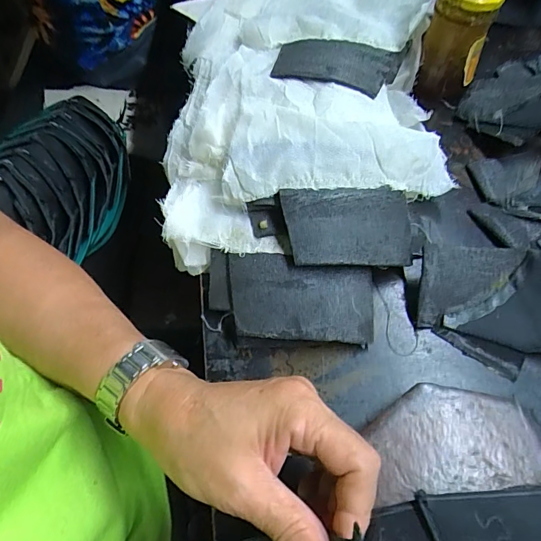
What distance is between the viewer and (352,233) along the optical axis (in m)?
0.31

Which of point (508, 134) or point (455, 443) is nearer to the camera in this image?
point (455, 443)

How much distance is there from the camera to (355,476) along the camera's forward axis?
180mm

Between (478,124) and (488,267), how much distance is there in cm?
17.5

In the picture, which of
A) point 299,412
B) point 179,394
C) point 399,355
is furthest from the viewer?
point 399,355

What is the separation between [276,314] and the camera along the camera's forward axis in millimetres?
299

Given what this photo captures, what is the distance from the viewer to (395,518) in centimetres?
19.4

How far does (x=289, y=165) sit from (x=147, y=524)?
11.21 inches

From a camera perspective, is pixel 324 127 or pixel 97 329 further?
pixel 324 127

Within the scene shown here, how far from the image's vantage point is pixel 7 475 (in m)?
0.19

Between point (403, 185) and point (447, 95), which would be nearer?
point (403, 185)

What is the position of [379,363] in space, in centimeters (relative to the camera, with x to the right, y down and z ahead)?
(8.1, 6.9, 30.4)

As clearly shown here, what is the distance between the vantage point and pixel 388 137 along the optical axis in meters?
0.34

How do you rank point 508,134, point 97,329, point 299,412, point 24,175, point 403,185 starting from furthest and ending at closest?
1. point 24,175
2. point 508,134
3. point 403,185
4. point 97,329
5. point 299,412

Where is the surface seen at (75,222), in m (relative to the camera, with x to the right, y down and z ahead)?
(-0.261, -0.065, 0.546)

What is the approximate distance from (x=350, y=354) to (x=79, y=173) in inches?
17.79

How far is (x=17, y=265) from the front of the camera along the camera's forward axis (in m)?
0.28

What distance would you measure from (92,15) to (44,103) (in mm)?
180

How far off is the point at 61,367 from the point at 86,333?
0.078 feet

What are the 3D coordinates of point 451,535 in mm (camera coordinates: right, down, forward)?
(79, 116, 179)

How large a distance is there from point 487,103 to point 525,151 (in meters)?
0.07

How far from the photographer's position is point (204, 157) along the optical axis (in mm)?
367

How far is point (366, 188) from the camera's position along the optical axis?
32.6 cm
